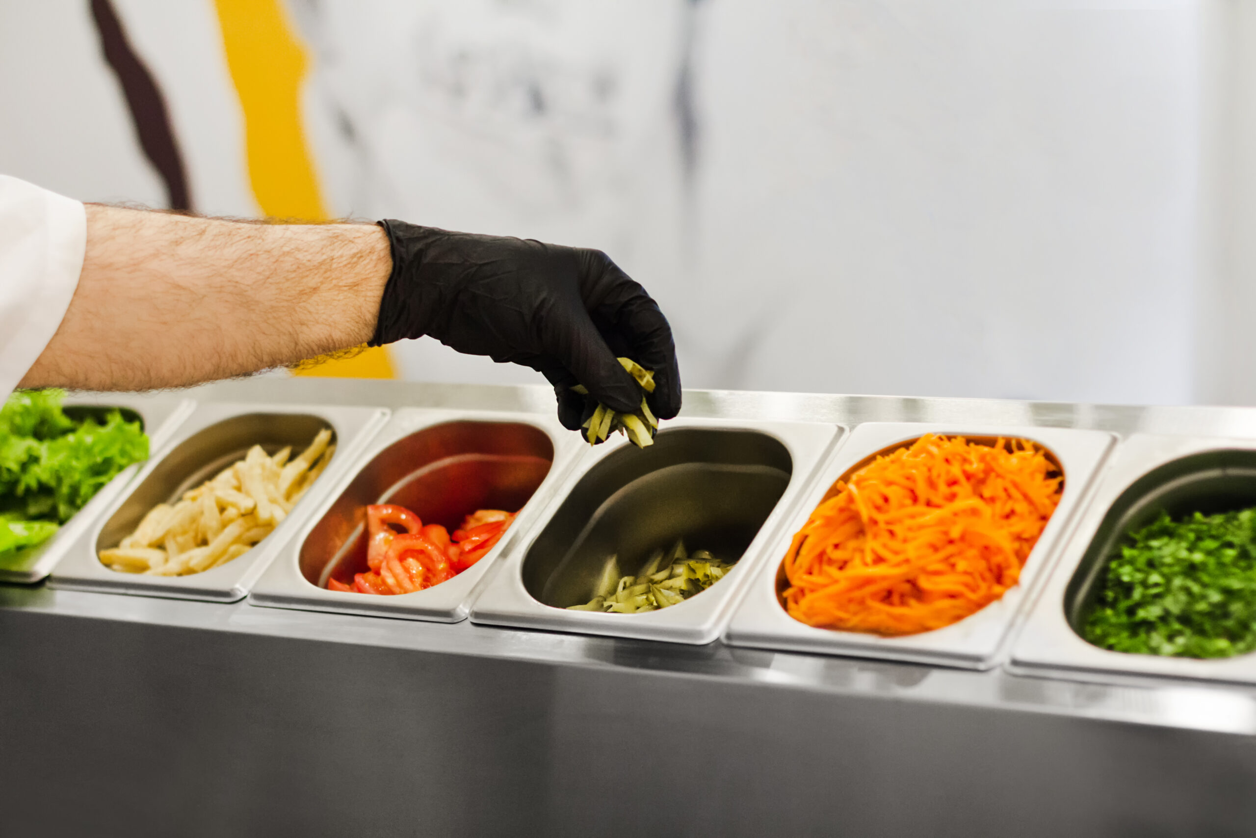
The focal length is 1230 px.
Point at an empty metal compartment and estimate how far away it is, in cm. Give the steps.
Location: (652, 515)
Endpoints: (474, 621), (840, 430)
Apparent span = sqrt((840 - 474)^2 + (621 - 430)^2) = 413 px
True span: about 28.2 cm
Depth = focal length * true span / apparent span = 1230 * 28.2 / 413 = 84.0 cm
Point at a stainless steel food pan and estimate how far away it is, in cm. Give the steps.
Location: (943, 641)
Endpoints: (736, 645), (1113, 437)
Apparent span = sqrt((1113 - 736)^2 + (645 - 437)^2) = 431 px
True span: about 23.1 cm
Depth = focal length * true span / apparent span = 1230 * 23.1 / 431 = 65.9 cm
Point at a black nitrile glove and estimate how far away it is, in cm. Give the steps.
Location: (532, 314)
Endpoints: (393, 264), (680, 372)
Apparent span = sqrt((680 - 393)^2 + (372 - 264)^2) = 307 px
True span: about 18.5 cm
Depth = focal length * true span / apparent span = 1230 * 18.5 / 307 = 74.1 cm
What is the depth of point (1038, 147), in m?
1.056
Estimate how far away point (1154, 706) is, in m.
0.571
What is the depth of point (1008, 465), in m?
0.703
